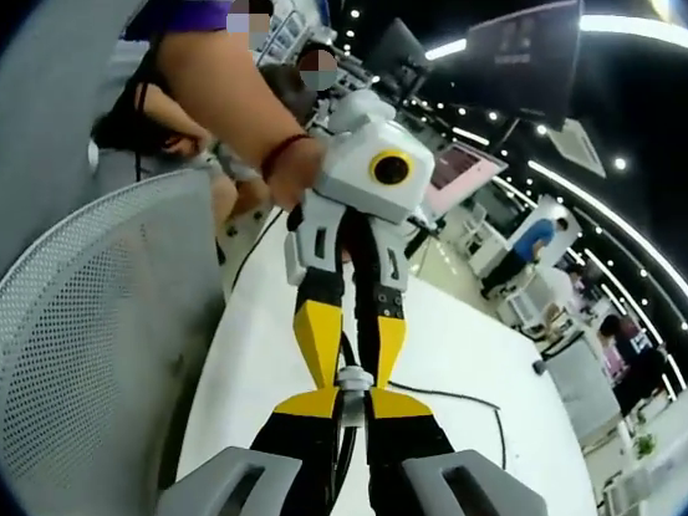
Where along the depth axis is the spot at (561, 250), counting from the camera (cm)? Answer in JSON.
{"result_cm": 403.0}
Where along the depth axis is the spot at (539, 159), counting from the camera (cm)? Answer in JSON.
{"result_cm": 372.2}
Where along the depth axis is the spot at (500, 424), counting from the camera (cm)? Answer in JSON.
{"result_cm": 41.2}
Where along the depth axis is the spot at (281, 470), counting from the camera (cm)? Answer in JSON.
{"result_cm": 4.6}
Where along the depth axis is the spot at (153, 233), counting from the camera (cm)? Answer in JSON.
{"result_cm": 19.1}
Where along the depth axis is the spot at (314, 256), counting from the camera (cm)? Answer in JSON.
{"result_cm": 15.5}
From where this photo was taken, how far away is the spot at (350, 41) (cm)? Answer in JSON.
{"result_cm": 334.1}
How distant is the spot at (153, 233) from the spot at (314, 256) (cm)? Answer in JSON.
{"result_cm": 15.8}
